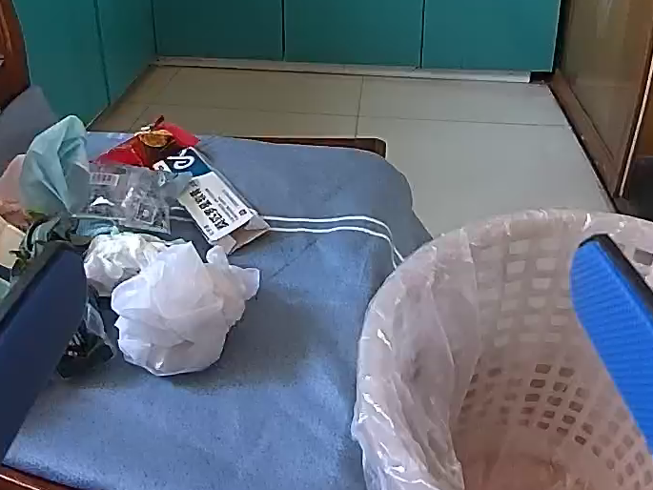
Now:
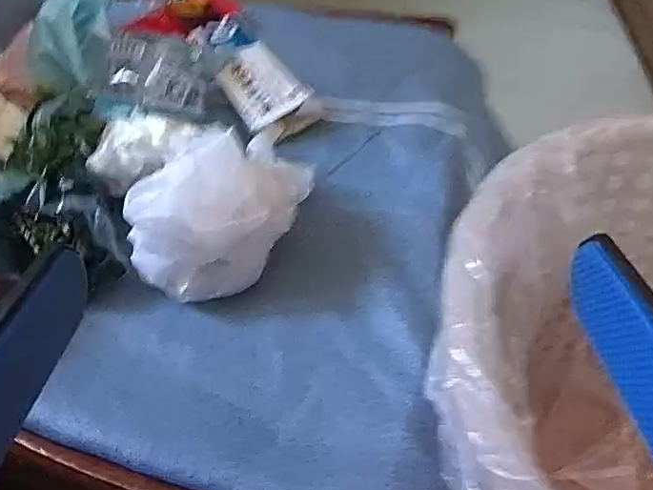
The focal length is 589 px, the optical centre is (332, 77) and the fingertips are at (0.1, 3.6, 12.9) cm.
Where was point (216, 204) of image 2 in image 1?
[182, 298]
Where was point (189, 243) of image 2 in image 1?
[161, 329]
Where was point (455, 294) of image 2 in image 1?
[367, 356]
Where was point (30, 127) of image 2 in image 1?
[29, 243]
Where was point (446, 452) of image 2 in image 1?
[368, 475]
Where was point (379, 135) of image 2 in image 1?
[315, 243]
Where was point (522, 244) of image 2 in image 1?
[433, 323]
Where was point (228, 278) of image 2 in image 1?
[193, 357]
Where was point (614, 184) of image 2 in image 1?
[515, 269]
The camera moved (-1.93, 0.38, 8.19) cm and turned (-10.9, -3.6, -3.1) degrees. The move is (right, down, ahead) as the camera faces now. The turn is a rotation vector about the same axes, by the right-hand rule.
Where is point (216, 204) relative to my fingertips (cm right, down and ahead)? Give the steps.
In image 1: (182, 298)
Lens distortion: too large to triangulate
Depth ≈ 24.6 cm
Right of the camera ≈ -5.0 cm
Down from the camera ≈ 5.5 cm
Offset = (right, down, depth) − fingertips = (-5.0, 5.5, 24.6) − (0.1, 3.6, 12.9) = (-5.1, 1.9, 11.7) cm
Between the fingers? no
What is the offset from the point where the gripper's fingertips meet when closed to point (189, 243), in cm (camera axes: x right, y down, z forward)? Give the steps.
In image 1: (161, 329)
Lens distortion: too large to triangulate
Depth ≈ 24.3 cm
Right of the camera ≈ -6.2 cm
Down from the camera ≈ 7.2 cm
Offset = (right, down, depth) − fingertips = (-6.2, 7.2, 24.3) − (0.1, 3.6, 12.9) = (-6.3, 3.6, 11.4) cm
Between the fingers? no
